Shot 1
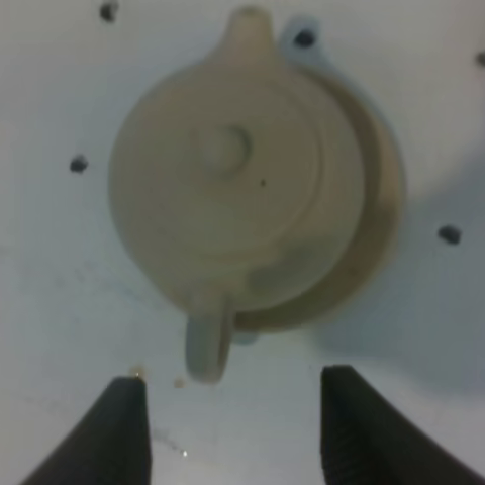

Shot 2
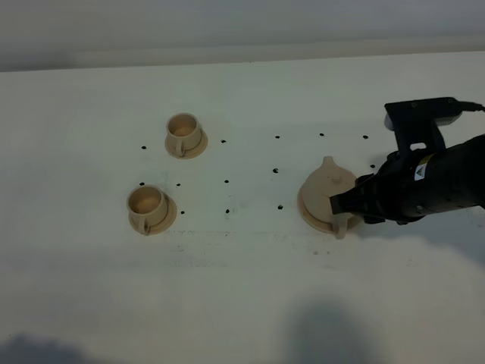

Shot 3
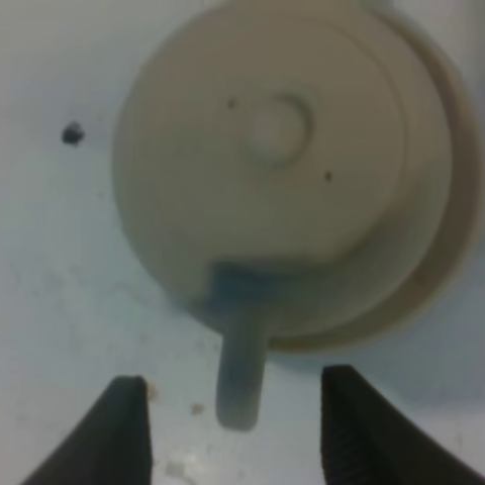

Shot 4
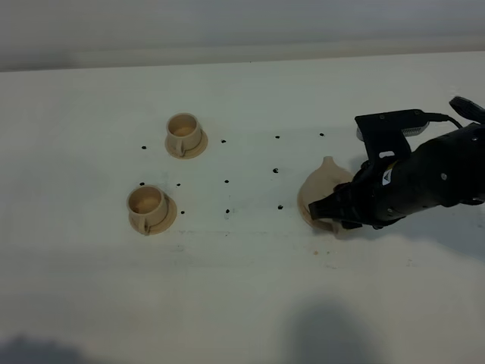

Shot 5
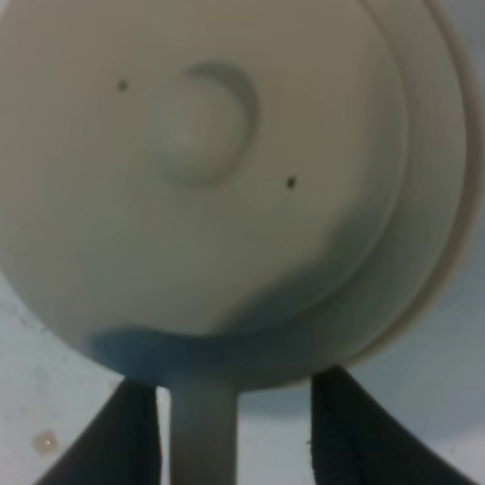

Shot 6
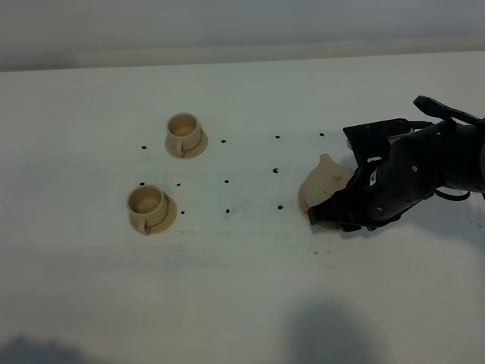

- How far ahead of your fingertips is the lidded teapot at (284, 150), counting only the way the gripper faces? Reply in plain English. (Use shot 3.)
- 2.9 cm in the pointing direction.
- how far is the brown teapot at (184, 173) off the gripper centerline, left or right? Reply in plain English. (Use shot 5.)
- About 0.6 cm to the left.
